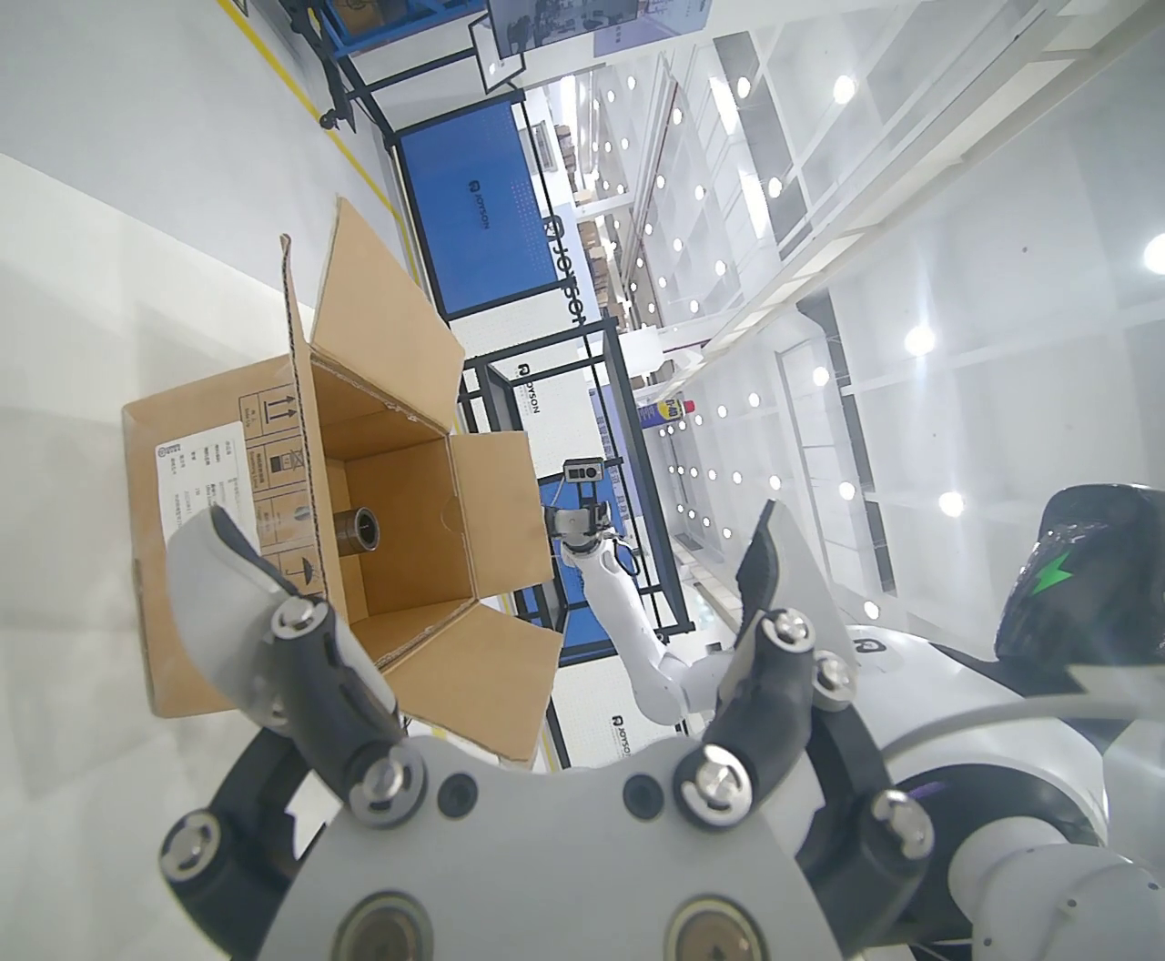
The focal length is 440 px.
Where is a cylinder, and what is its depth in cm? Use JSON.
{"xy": [354, 530], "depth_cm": 47.0}
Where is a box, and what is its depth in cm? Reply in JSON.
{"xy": [229, 472], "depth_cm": 29.9}
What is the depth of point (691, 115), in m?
4.358
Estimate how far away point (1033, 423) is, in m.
3.169
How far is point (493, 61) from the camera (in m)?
2.469
